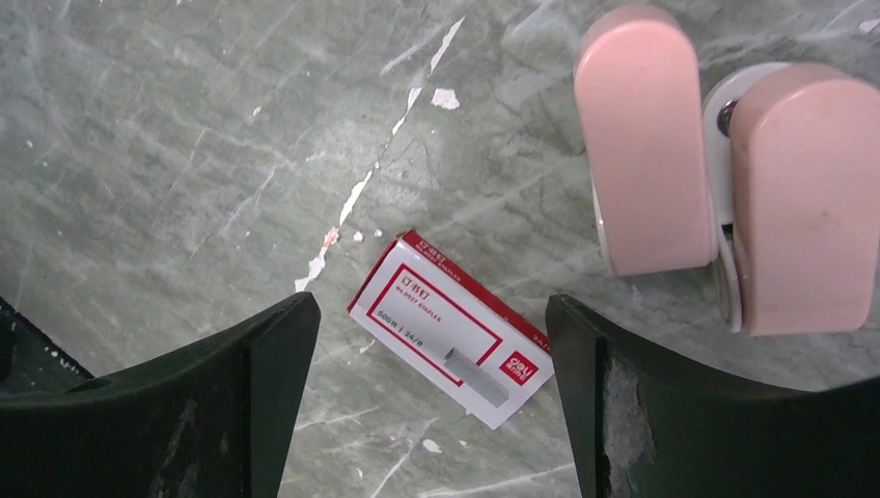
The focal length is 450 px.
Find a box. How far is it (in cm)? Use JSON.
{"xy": [422, 306], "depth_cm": 15.5}
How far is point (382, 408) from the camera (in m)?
0.195
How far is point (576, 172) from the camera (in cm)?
13.6
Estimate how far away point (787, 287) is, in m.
0.097
